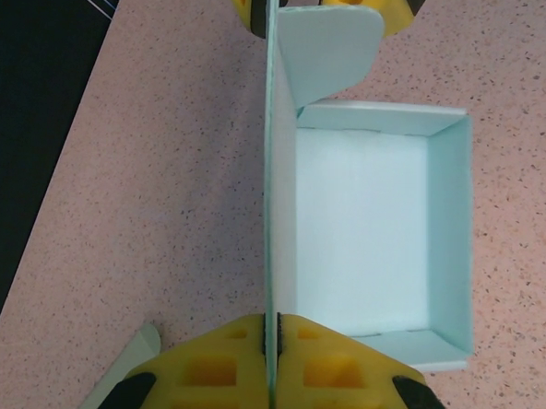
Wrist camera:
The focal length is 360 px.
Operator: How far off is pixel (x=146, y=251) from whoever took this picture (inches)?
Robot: Around 15.4 in.
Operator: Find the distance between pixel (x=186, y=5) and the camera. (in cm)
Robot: Around 47.7 cm.
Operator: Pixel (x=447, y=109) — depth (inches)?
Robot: Around 8.5 in.
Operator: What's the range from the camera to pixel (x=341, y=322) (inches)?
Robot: Around 9.3 in.
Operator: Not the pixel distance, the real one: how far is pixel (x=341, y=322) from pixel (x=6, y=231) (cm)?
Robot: Around 46.1 cm.
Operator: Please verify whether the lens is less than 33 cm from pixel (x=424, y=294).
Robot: Yes.
